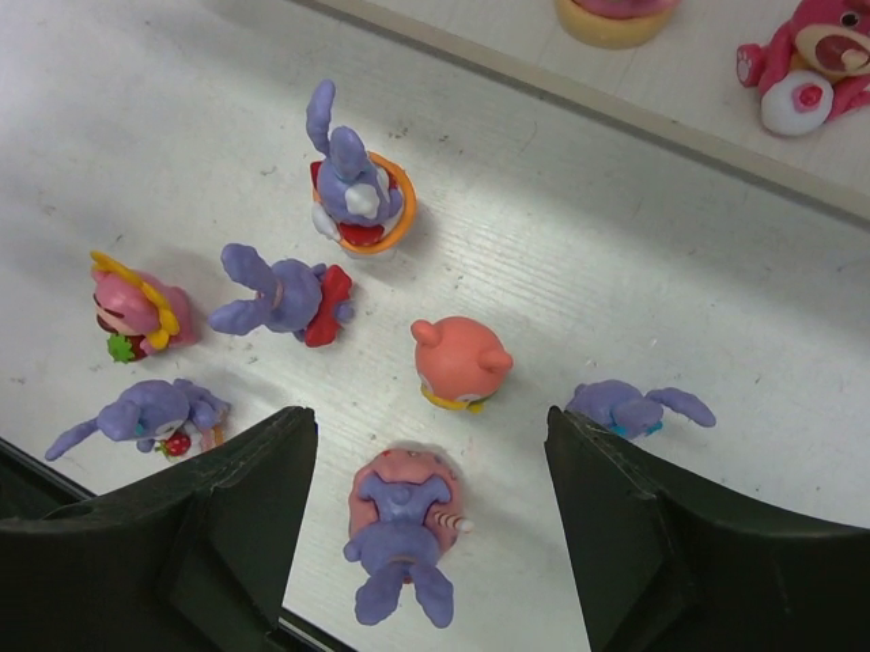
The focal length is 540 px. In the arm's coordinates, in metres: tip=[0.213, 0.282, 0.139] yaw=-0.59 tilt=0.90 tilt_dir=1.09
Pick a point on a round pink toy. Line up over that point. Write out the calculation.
Round pink toy: pixel (405, 496)
Spot straight below the gripper: (449, 373)
Error right in the picture ≈ -0.024 m
Error up in the picture ≈ -0.061 m
Picture right, in the arm's axes = (cos(yaw), sin(yaw)) = (cos(-0.59), sin(-0.59)) = (0.831, -0.556)
Picture up, in the arm's axes = (-sin(yaw), cos(yaw)) = (0.556, 0.831)
Move = error right × picture right + error up × picture up = -0.024 × (0.831, -0.556) + (-0.061) × (0.556, 0.831) = (-0.054, -0.037) m
Target = tip + move = (0.213, 0.282) + (-0.054, -0.037) = (0.159, 0.245) m
Length of the move = √((-0.054)² + (-0.037)²) = 0.065 m
Lined up before moving (within 0.02 m)? 0.065 ≥ 0.02, so no
